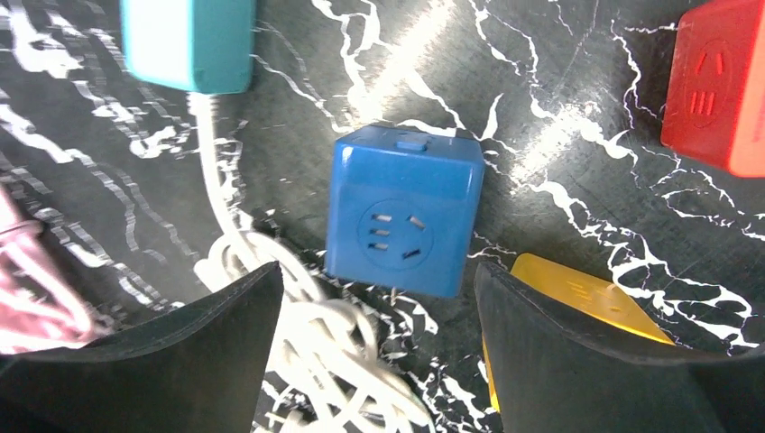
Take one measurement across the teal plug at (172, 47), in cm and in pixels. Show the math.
True size: about 5.7 cm
Edges: (123, 47), (253, 47)
Size in the image = 253 - 123 = 130 px
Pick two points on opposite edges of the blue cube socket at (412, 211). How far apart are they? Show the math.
True size: about 5.9 cm
Edges: (330, 199), (473, 220)
Size in the image = sqrt((473 - 330)^2 + (220 - 199)^2) = 145 px
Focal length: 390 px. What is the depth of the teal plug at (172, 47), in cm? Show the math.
Distance = focal length * true size / size in the image = 390 * 5.7 / 130 = 17.1 cm
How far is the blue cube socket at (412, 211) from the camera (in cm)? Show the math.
Distance = focal length * true size / size in the image = 390 * 5.9 / 145 = 15.9 cm
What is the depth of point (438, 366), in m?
0.248
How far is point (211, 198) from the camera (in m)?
0.211
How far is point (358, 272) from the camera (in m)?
0.170
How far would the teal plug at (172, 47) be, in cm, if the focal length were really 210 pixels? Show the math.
Distance = focal length * true size / size in the image = 210 * 5.7 / 130 = 9.2 cm
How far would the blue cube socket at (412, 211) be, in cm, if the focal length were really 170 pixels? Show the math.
Distance = focal length * true size / size in the image = 170 * 5.9 / 145 = 6.9 cm
